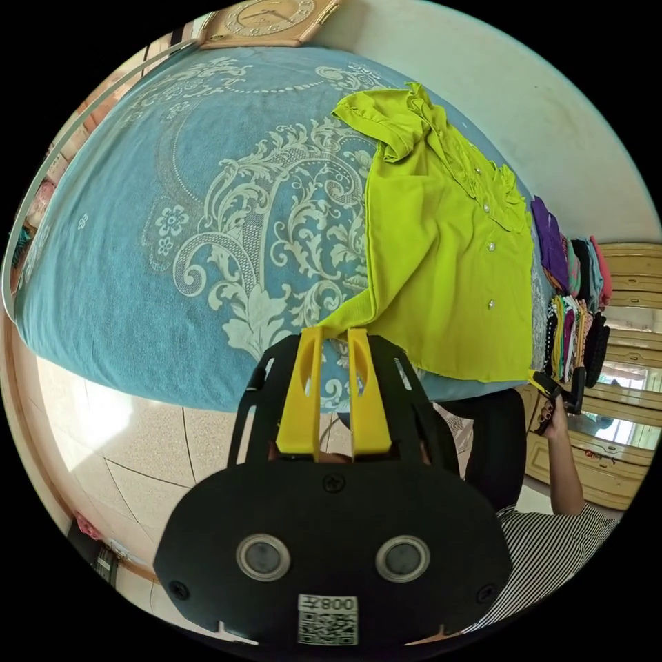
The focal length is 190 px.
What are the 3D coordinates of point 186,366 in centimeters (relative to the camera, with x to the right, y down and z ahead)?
(-16.5, 3.4, 18.0)

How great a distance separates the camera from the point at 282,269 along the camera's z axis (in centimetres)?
21.1

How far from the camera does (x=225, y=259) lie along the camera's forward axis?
0.619ft

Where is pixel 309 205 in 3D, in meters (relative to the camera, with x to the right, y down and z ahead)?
(-0.031, -0.169, 0.217)

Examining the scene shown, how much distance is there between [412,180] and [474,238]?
20.2 centimetres

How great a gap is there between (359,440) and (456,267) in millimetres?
356

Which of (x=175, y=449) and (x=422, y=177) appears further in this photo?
(x=175, y=449)

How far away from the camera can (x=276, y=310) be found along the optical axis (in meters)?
0.211

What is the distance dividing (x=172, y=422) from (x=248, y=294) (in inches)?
38.70

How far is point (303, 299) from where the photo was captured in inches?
8.73

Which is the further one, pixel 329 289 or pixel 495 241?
pixel 495 241

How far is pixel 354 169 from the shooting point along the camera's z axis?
23.5 cm

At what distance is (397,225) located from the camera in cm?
23.8

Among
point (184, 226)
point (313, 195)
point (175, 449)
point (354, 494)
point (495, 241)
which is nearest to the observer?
point (354, 494)

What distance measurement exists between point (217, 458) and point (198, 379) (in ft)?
3.210

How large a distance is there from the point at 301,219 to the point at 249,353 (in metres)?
0.174

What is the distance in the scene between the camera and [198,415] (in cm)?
74.2

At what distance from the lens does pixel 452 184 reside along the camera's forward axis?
0.280m

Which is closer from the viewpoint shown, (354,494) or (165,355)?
(354,494)

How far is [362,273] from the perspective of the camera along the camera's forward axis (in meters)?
0.247

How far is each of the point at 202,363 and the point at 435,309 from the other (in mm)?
325

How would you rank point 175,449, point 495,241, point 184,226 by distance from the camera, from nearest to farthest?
1. point 184,226
2. point 495,241
3. point 175,449

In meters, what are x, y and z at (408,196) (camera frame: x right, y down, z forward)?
(0.116, -0.214, 0.238)
